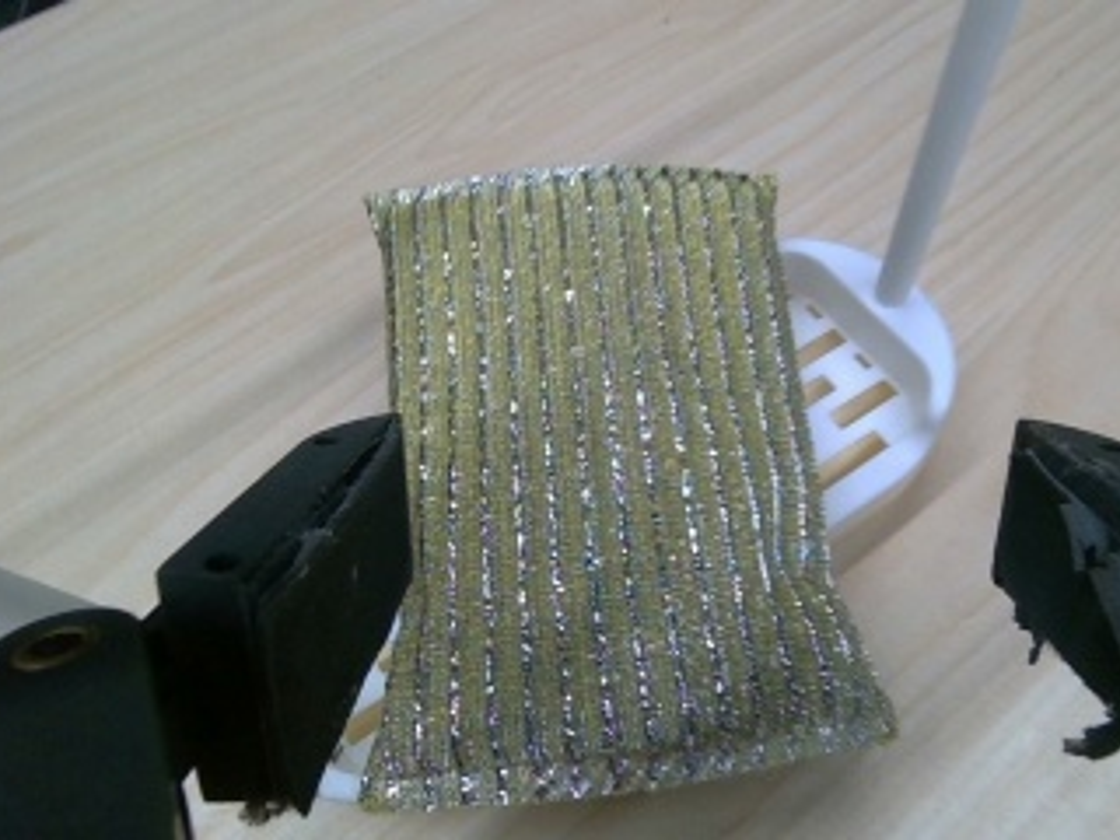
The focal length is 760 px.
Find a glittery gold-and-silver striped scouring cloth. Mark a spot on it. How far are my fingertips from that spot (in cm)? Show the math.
Where the fingertips would meet: at (702, 470), depth ≈ 11.4 cm
Glittery gold-and-silver striped scouring cloth: at (628, 656), depth ≈ 13.2 cm
Ahead = object depth − fingertip depth = 13.2 − 11.4 = 1.8 cm
Right of the fingertips ≈ -1.1 cm
Down from the fingertips ≈ 3.4 cm
Distance = √(ahead² + right² + down²) = √(1.8² + (-1.1)² + 3.4²) = 4.0 cm
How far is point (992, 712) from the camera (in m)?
0.154
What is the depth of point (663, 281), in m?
0.155
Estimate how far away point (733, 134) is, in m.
0.234
